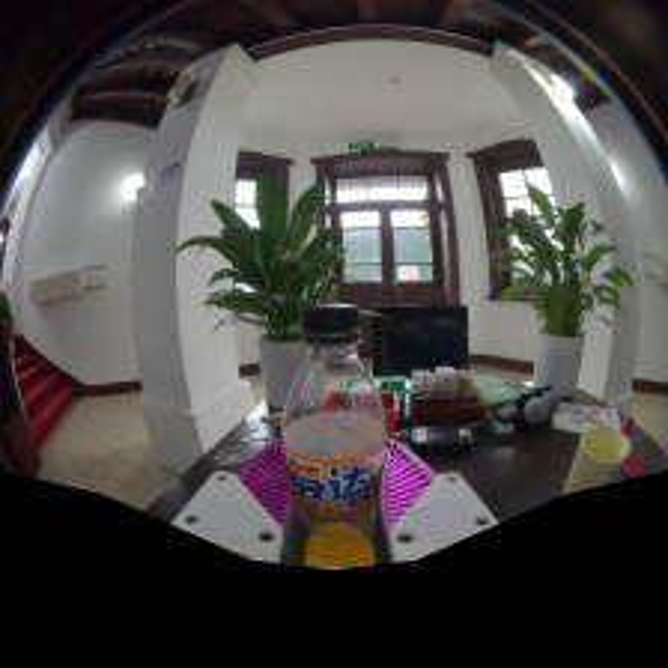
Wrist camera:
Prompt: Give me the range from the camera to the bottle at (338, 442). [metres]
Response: 0.100 metres

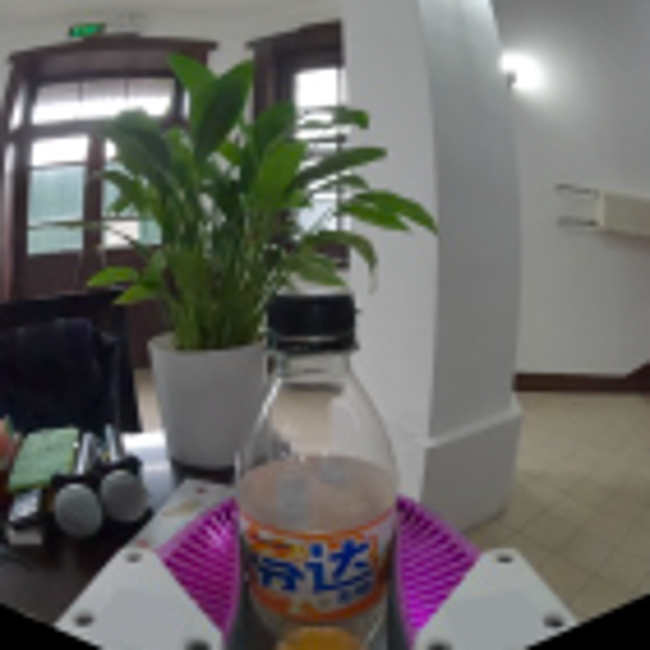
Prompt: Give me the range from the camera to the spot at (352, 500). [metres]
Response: 0.100 metres

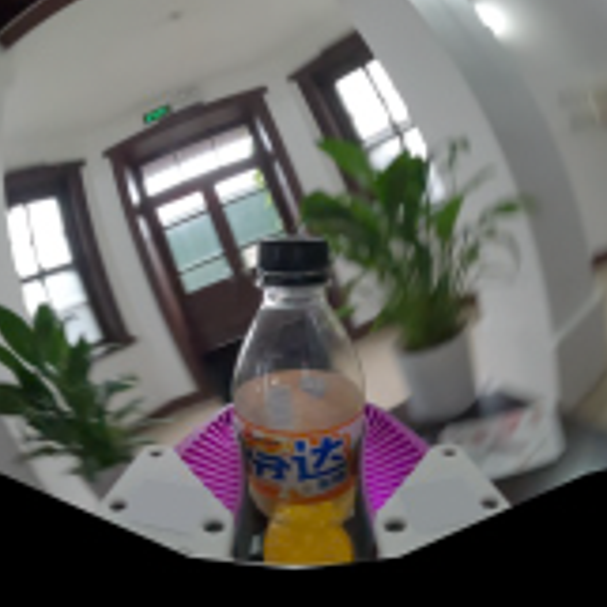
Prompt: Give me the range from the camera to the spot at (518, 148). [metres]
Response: 0.907 metres

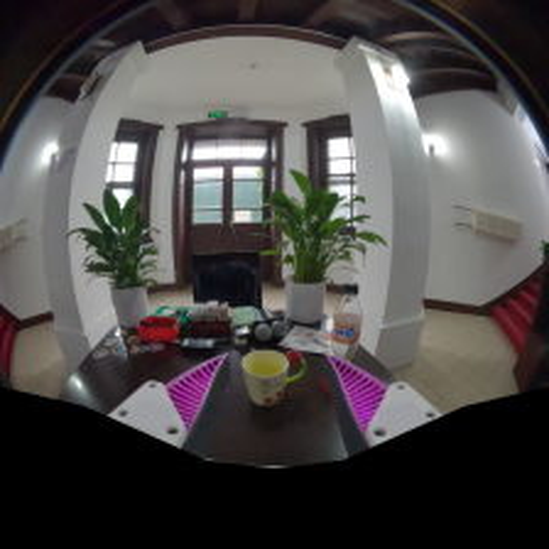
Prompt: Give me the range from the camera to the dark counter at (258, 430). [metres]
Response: 0.319 metres

